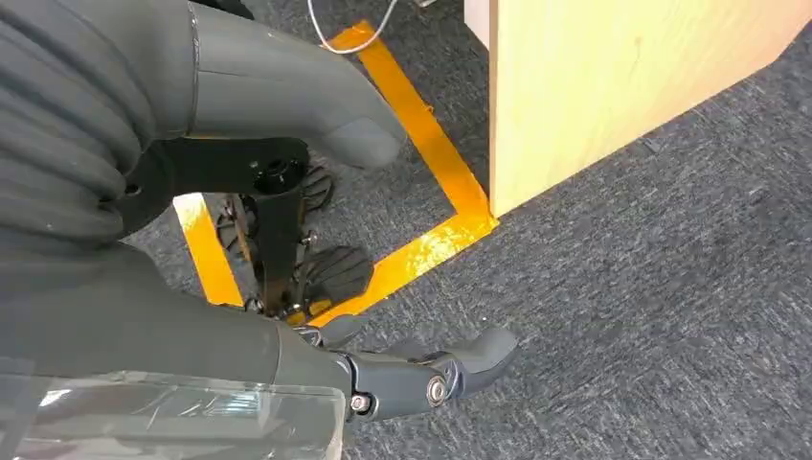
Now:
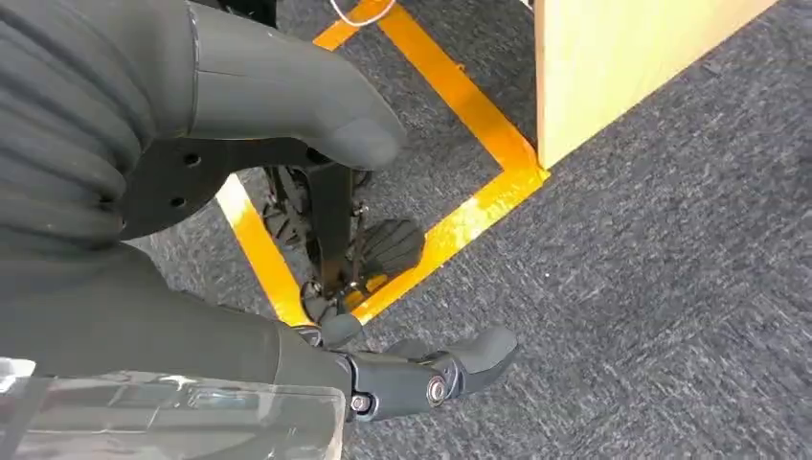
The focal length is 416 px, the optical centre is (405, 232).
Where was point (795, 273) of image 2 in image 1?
[701, 343]
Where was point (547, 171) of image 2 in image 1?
[496, 219]
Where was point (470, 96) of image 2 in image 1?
[435, 137]
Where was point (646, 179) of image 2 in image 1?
[585, 240]
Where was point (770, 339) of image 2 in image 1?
[674, 402]
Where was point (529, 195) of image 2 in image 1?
[477, 240]
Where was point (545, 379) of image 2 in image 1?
[470, 420]
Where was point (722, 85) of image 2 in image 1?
[659, 163]
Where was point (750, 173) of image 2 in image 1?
[674, 247]
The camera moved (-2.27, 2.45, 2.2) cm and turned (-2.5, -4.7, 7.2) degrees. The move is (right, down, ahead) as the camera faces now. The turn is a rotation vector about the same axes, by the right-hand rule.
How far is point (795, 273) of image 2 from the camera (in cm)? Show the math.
In image 1: (701, 343)
Lens distortion: small
Without the rotation = (701, 343) rotated by (2.5, 4.7, -7.2) degrees = (764, 288)
Disparity in x = 764 − 795 = -31 px
Pixels from centre = 764 − 405 = 359 px
Depth = (focal length × move right − pixels from centre × move ahead) ÷ disparity = (416 × (-2.27) − 359 × 2.2) ÷ (-31) = (-944.32 − 789.8) ÷ (-31) = -1734.12 ÷ (-31) = 55.9 cm
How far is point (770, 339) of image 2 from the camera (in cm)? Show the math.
In image 1: (674, 402)
Lens distortion: small
Without the rotation = (674, 402) rotated by (2.5, 4.7, -7.2) degrees = (740, 352)
Disparity in x = 740 − 770 = -30 px
Pixels from centre = 740 − 405 = 335 px
Depth = (focal length × move right − pixels from centre × move ahead) ÷ disparity = (416 × (-2.27) − 335 × 2.2) ÷ (-30) = (-944.32 − 737) ÷ (-30) = -1681.32 ÷ (-30) = 56.0 cm
